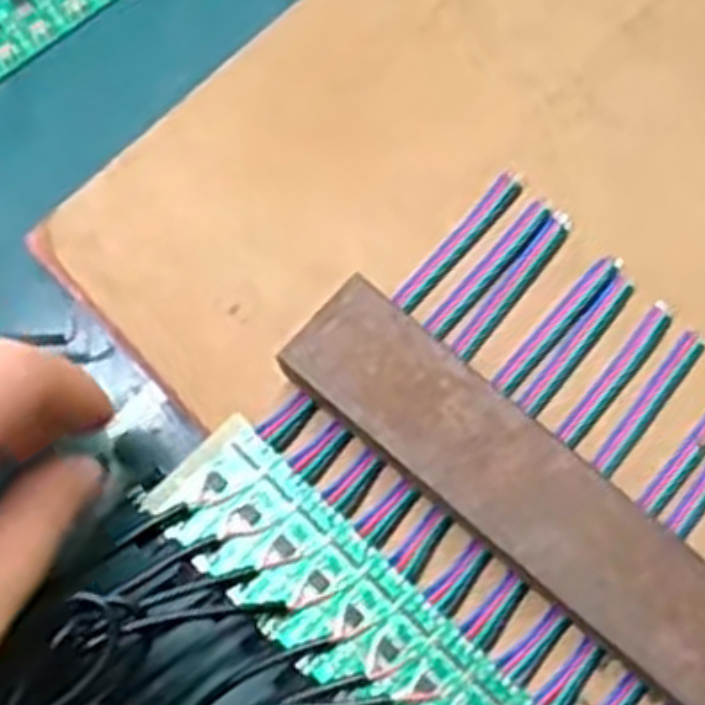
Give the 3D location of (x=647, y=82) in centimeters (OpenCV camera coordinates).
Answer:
(8.1, -7.4, 34.7)

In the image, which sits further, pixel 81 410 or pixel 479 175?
pixel 479 175

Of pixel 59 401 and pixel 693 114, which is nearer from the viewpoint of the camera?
pixel 59 401

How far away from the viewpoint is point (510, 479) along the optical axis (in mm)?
304

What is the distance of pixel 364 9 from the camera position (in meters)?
0.363

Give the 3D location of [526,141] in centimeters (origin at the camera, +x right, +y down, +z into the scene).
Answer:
(4.7, -5.7, 34.6)

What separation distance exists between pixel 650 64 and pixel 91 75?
0.533 ft

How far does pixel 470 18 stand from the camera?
0.359 metres

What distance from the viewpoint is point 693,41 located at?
35.0 cm

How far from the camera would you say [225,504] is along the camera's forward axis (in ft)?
1.066

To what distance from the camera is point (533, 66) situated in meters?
0.353

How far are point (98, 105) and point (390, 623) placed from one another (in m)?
0.175

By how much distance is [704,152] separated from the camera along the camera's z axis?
0.338 meters

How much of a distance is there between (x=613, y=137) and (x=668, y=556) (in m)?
0.117

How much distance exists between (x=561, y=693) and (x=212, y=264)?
143 mm

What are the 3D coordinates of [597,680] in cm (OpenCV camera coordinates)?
(5.9, 7.9, 30.4)

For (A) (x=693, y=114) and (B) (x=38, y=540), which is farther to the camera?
(A) (x=693, y=114)

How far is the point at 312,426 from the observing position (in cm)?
33.0

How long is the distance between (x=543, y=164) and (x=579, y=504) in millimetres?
97

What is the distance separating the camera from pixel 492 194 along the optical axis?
0.342 metres
